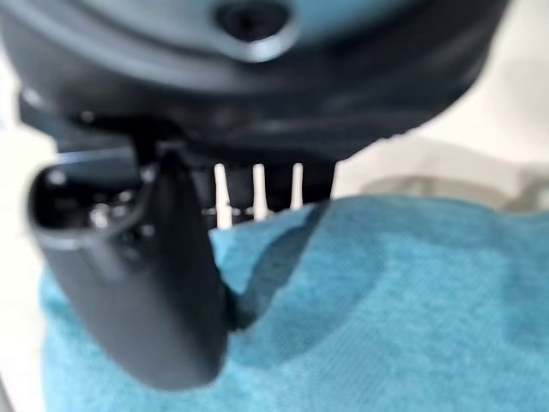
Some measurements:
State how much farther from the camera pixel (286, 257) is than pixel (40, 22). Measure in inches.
about 3.7 inches
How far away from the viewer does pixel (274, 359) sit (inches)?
about 4.3 inches
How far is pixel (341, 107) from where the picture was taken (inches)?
about 2.0 inches
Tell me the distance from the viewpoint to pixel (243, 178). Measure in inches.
about 5.7 inches
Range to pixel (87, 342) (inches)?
about 3.9 inches
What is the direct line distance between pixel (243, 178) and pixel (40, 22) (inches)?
about 4.4 inches
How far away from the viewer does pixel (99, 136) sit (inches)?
about 2.0 inches
